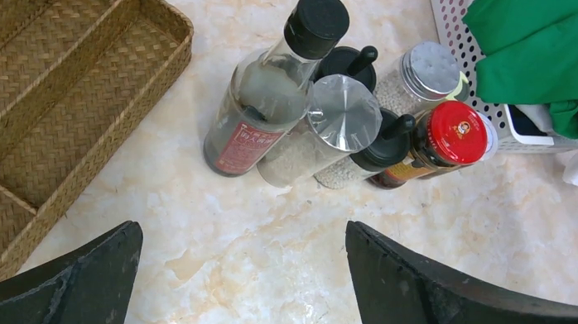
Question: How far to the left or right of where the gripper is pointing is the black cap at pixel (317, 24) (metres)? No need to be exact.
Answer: Right by 0.04 m

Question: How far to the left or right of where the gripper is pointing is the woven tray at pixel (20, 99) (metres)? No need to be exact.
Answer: Left by 0.20 m

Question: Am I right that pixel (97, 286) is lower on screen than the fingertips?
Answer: Yes

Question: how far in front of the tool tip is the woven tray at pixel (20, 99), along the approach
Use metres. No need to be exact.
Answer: 0.19 m

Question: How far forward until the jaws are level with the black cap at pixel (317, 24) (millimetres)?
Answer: 107 mm

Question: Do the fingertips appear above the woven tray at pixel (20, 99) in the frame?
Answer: No

